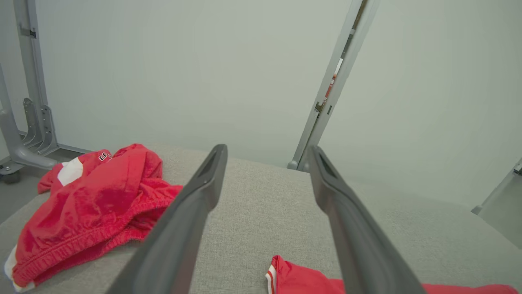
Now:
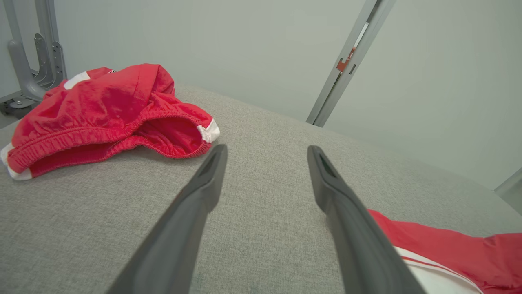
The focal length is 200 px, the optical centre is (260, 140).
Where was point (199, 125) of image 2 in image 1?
hidden
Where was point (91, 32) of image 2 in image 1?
[80, 94]
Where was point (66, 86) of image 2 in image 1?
[60, 179]
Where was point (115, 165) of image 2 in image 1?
[110, 261]
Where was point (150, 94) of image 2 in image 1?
[139, 185]
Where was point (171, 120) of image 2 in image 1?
[160, 208]
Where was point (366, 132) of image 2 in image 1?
[350, 164]
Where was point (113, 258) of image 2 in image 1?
out of view
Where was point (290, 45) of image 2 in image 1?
[269, 94]
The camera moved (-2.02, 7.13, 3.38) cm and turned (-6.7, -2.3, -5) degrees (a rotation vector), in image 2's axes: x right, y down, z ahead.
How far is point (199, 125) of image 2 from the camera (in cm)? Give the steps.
Match in image 1: hidden, so can't triangulate
Depth ≈ 23.6 cm
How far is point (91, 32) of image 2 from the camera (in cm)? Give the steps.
Match in image 1: (80, 94)
Lens distortion: too large to triangulate
Depth ≈ 66.9 cm
